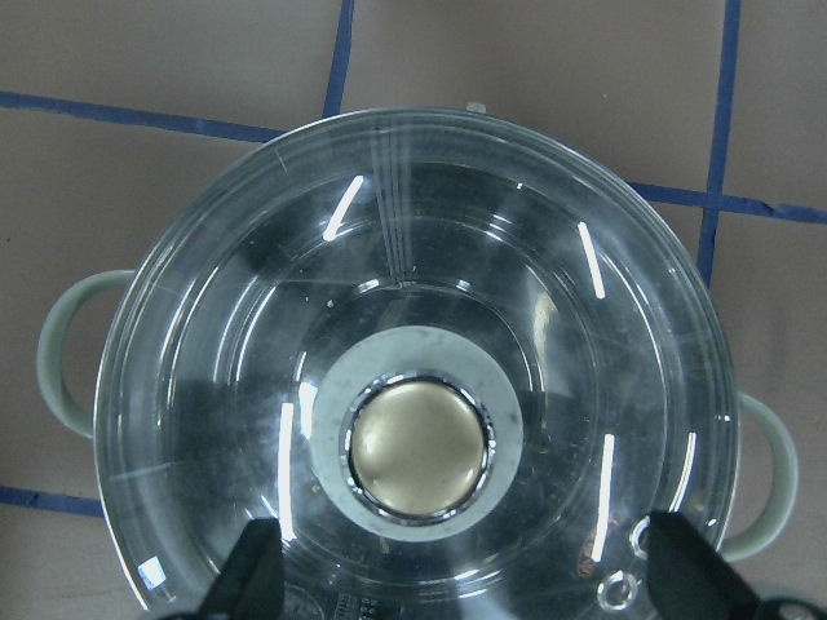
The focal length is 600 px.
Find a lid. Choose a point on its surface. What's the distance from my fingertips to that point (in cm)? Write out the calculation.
Where the fingertips would meet: pixel (460, 526), depth ~ 16.0 cm
Lid: pixel (418, 339), depth ~ 18.7 cm
Ahead = object depth - fingertip depth = 18.7 - 16.0 = 2.7 cm
Right of the fingertips ~ -1.1 cm
Down from the fingertips ~ -4.9 cm
Distance = sqrt(ahead**2 + right**2 + down**2) = sqrt(2.7**2 + (-1.1)**2 + (-4.9)**2) = 5.7 cm
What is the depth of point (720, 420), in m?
0.228
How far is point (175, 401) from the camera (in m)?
0.236
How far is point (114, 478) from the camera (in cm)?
22.1
